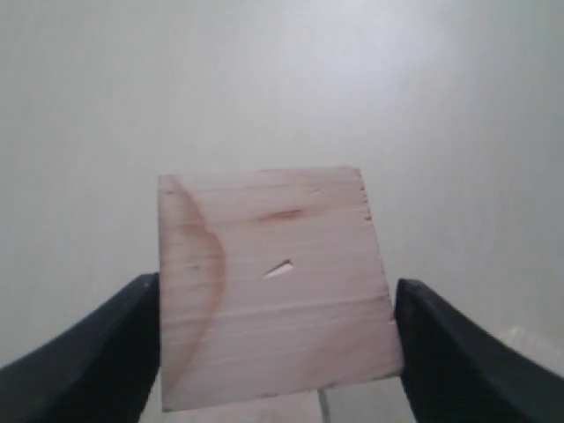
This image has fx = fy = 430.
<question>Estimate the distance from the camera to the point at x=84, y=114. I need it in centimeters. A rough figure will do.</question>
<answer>Approx. 42 cm</answer>
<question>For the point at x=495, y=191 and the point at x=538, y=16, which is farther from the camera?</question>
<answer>The point at x=538, y=16</answer>
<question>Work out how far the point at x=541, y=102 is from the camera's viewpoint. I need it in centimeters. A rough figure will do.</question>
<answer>Approx. 36 cm</answer>
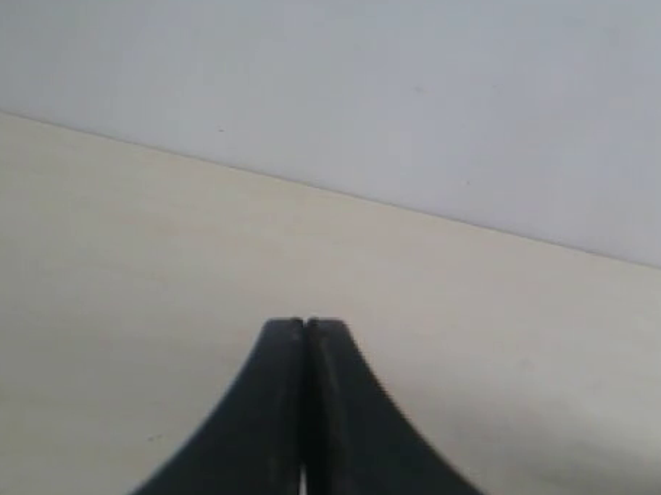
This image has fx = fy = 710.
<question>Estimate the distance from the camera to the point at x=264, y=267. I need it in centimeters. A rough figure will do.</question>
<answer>Approx. 57 cm</answer>
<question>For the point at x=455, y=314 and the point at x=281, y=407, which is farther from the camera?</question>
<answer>The point at x=455, y=314</answer>
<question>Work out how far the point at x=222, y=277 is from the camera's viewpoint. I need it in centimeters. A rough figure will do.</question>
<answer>Approx. 54 cm</answer>
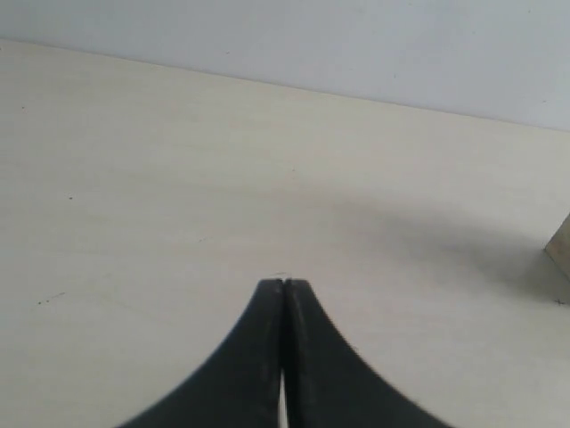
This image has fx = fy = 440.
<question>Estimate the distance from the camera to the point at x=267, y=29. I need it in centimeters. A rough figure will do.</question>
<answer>Approx. 62 cm</answer>
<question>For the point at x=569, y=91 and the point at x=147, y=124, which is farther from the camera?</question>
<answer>The point at x=569, y=91</answer>
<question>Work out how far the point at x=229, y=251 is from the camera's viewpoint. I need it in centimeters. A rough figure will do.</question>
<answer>Approx. 37 cm</answer>
